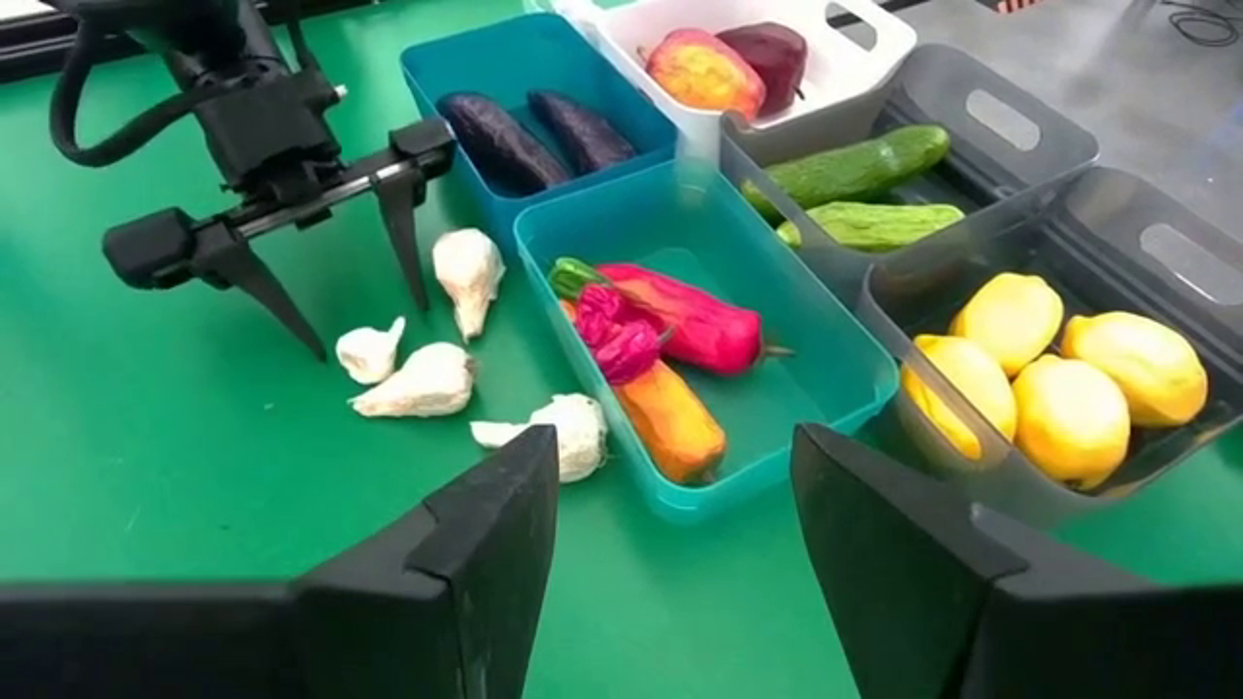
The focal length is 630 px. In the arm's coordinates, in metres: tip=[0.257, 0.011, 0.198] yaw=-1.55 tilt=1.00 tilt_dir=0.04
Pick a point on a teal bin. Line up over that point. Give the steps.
Teal bin: at (779, 420)
Spot straight below the gripper: (662, 671)
Offset right in the image: about 0.070 m
Offset up in the image: about 0.124 m
Image right, in the arm's axes = (cos(yaw), sin(yaw)) = (cos(-1.55), sin(-1.55)) = (0.021, -1.000)
Image up, in the arm's axes = (-sin(yaw), cos(yaw)) = (1.000, 0.021)
Move = offset right * image right + offset up * image up = 0.070 * (0.021, -1.000) + 0.124 * (1.000, 0.021) = (0.125, -0.067) m
New position = tip + move = (0.257, 0.011) + (0.125, -0.067) = (0.382, -0.056) m
Distance to move = sqrt(0.125^2 + (-0.067)^2) = 0.142 m
Lined up already (within 0.02 m)? 0.142 >= 0.02, so no
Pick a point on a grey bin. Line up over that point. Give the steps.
Grey bin: at (972, 144)
Spot straight below the gripper: (662, 671)
Offset right in the image: about 0.226 m
Offset up in the image: about 0.318 m
Image right, in the arm's axes = (cos(yaw), sin(yaw)) = (cos(-1.55), sin(-1.55)) = (0.021, -1.000)
Image up, in the arm's axes = (-sin(yaw), cos(yaw)) = (1.000, 0.021)
Move = offset right * image right + offset up * image up = 0.226 * (0.021, -1.000) + 0.318 * (1.000, 0.021) = (0.323, -0.219) m
New position = tip + move = (0.257, 0.011) + (0.323, -0.219) = (0.580, -0.208) m
Distance to move = sqrt(0.323^2 + (-0.219)^2) = 0.390 m
Lined up already (within 0.02 m)? 0.390 >= 0.02, so no
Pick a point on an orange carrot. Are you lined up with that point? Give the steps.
Orange carrot: at (663, 422)
Spot straight below the gripper: (662, 671)
Offset right in the image: about 0.005 m
Offset up in the image: about 0.105 m
Image right, in the arm's axes = (cos(yaw), sin(yaw)) = (cos(-1.55), sin(-1.55)) = (0.021, -1.000)
Image up, in the arm's axes = (-sin(yaw), cos(yaw)) = (1.000, 0.021)
Move = offset right * image right + offset up * image up = 0.005 * (0.021, -1.000) + 0.105 * (1.000, 0.021) = (0.105, -0.003) m
New position = tip + move = (0.257, 0.011) + (0.105, -0.003) = (0.362, 0.008) m
Distance to move = sqrt(0.105^2 + (-0.003)^2) = 0.105 m
Lined up (within 0.02 m)? 0.105 >= 0.02, so no
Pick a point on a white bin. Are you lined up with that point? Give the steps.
White bin: at (779, 57)
Spot straight below the gripper: (662, 671)
Offset right in the image: about 0.102 m
Offset up in the image: about 0.397 m
Image right, in the arm's axes = (cos(yaw), sin(yaw)) = (cos(-1.55), sin(-1.55)) = (0.021, -1.000)
Image up, in the arm's axes = (-sin(yaw), cos(yaw)) = (1.000, 0.021)
Move = offset right * image right + offset up * image up = 0.102 * (0.021, -1.000) + 0.397 * (1.000, 0.021) = (0.399, -0.094) m
New position = tip + move = (0.257, 0.011) + (0.399, -0.094) = (0.656, -0.083) m
Distance to move = sqrt(0.399^2 + (-0.094)^2) = 0.410 m
Lined up (within 0.02 m)? 0.410 >= 0.02, so no
